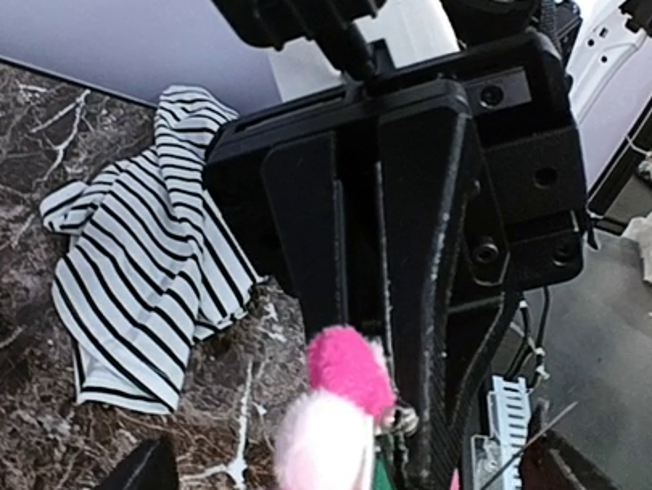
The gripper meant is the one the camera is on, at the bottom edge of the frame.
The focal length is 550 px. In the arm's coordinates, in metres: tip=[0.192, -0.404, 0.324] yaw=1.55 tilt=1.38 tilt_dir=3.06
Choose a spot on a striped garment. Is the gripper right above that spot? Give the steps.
Striped garment: at (153, 274)
Going straight down, the gripper lands at: (342, 471)
Offset right in the picture ≈ -0.084 m
Offset up in the picture ≈ 0.280 m
Picture right, in the arm's axes = (cos(yaw), sin(yaw)) = (cos(1.55), sin(1.55)) = (0.021, 1.000)
Picture up, in the arm's axes = (-sin(yaw), cos(yaw)) = (-1.000, 0.021)
Move = offset right × picture right + offset up × picture up = -0.084 × (0.021, 1.000) + 0.280 × (-1.000, 0.021) = (-0.282, -0.078) m
Target = tip + move = (0.192, -0.404) + (-0.282, -0.078) = (-0.090, -0.482) m
Distance to move = √((-0.282)² + (-0.078)²) = 0.293 m
Lined up (within 0.02 m)? 0.293 ≥ 0.02, so no
